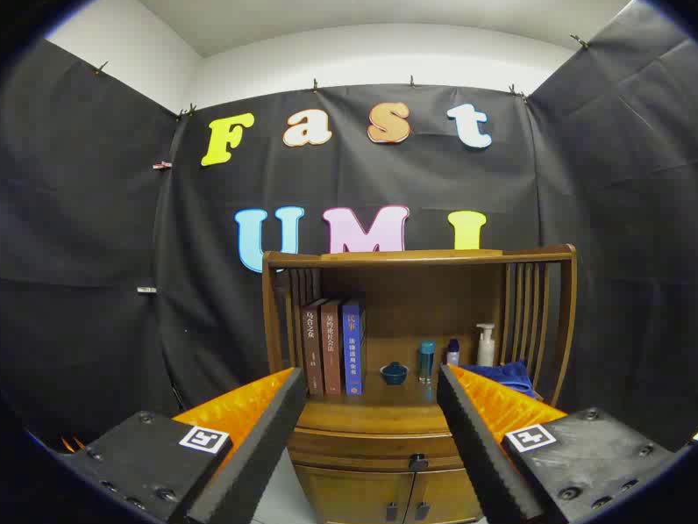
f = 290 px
Measured from the camera, the farther of the small dark blue bowl at 394,372 and the countertop at 370,413 is the small dark blue bowl.
Measured from the camera, the farther of the small dark-capped bottle at 452,353 and point 370,180 is point 370,180.
Measured from the camera, the farther of point 269,196 and point 302,460 is point 269,196.
Measured from the camera, the farther of the blue folded cloth at 506,376 and point 316,52 is point 316,52.
